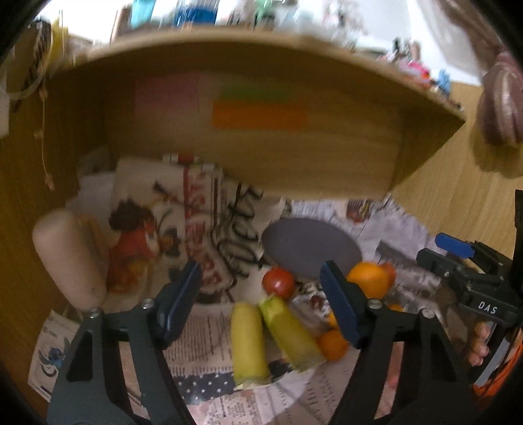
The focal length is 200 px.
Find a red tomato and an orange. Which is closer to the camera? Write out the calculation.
Red tomato: pixel (278, 283), depth ~ 25.6 cm
Orange: pixel (368, 281), depth ~ 23.1 cm
Compare the depths: 23.1 < 25.6
Closer to the camera: orange
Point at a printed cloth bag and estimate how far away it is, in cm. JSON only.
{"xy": [183, 229], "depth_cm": 33.2}
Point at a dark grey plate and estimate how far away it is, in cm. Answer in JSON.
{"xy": [311, 250], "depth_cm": 36.8}
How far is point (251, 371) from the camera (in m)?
0.141
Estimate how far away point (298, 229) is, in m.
0.415
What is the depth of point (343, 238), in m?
0.397
